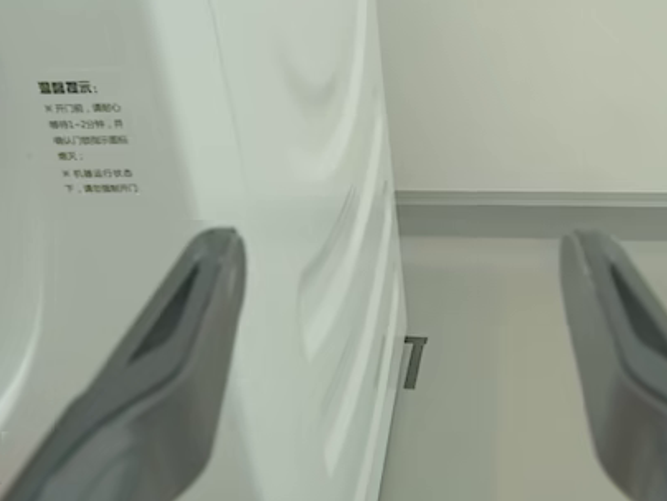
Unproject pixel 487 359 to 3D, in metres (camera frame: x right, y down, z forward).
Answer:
(0.168, 0.120, 0.895)

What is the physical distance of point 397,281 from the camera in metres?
0.894

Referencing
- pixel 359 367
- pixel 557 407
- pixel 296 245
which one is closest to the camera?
pixel 296 245

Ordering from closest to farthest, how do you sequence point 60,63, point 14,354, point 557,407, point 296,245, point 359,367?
point 60,63 → point 14,354 → point 296,245 → point 359,367 → point 557,407

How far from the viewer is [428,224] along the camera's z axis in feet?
3.773

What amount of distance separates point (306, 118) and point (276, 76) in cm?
5.9

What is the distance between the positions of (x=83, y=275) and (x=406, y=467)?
0.504m

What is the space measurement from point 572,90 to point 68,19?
2.491 ft

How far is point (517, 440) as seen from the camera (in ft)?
2.586

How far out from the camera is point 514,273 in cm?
102.8

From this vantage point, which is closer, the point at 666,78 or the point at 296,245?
the point at 296,245

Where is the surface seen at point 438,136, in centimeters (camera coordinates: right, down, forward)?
(12.6, -14.3, 99.9)

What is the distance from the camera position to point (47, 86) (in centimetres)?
30.2

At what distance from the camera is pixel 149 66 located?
29.3cm

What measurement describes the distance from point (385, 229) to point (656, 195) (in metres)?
0.406

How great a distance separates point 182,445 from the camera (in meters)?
0.089

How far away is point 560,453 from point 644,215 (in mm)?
460

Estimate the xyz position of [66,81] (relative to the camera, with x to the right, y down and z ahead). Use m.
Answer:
(-0.099, -0.062, 0.300)

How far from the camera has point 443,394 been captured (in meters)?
0.856

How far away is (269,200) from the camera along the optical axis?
1.354 ft

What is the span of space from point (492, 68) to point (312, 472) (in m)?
0.608
